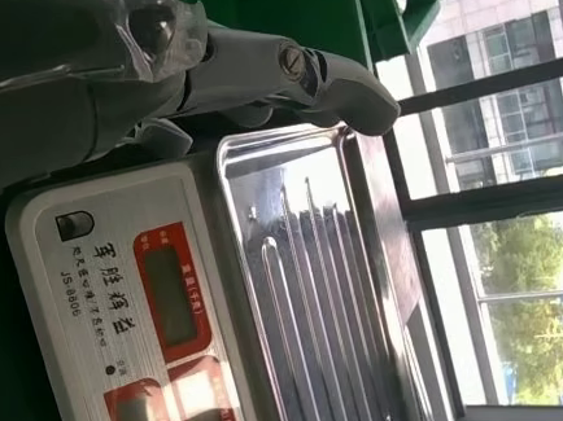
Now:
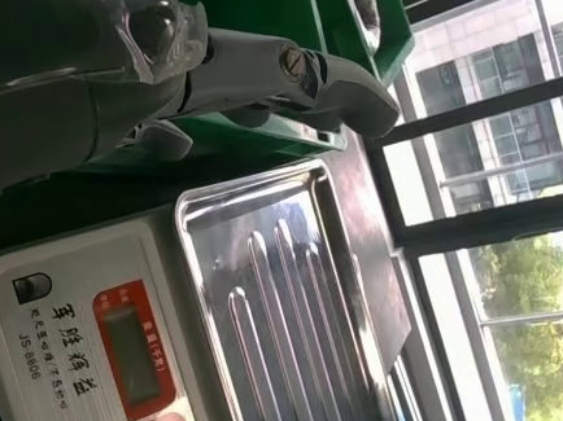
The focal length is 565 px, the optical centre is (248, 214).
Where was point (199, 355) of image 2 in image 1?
[235, 301]
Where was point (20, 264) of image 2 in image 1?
[63, 201]
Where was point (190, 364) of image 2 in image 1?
[226, 310]
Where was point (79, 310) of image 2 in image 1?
[120, 250]
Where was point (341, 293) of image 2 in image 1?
[365, 254]
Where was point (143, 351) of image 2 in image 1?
[181, 294]
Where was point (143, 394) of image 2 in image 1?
[179, 336]
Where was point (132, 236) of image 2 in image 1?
[174, 178]
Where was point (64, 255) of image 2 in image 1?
[106, 194]
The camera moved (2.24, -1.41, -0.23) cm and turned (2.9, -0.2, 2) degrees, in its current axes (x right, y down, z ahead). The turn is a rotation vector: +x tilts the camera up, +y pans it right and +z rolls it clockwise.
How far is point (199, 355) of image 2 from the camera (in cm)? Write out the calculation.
Match in image 1: (235, 301)
Lens distortion: small
Corrected for the turn = (235, 301) rotated by (-2.9, 0.2, -2) degrees = (240, 331)
Disparity in x = 240 - 199 = 41 px
Pixels from centre = 240 - 248 = -8 px
Depth = (focal length * move right - pixels from centre * move ahead) / disparity = (565 * 2.24 - (-8) * (-0.23)) / 41 = (1265.6 - 1.84) / 41 = 1263.76 / 41 = 30.8 cm
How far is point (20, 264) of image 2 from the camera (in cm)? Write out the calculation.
Match in image 1: (63, 201)
Lens distortion: small
Corrected for the turn = (63, 201) rotated by (-2.9, 0.2, -2) degrees = (65, 236)
Disparity in x = 65 - 20 = 45 px
Pixels from centre = 65 - 248 = -183 px
Depth = (focal length * move right - pixels from centre * move ahead) / disparity = (565 * 2.24 - (-183) * (-0.23)) / 45 = (1265.6 - 42.09) / 45 = 1223.51 / 45 = 27.2 cm
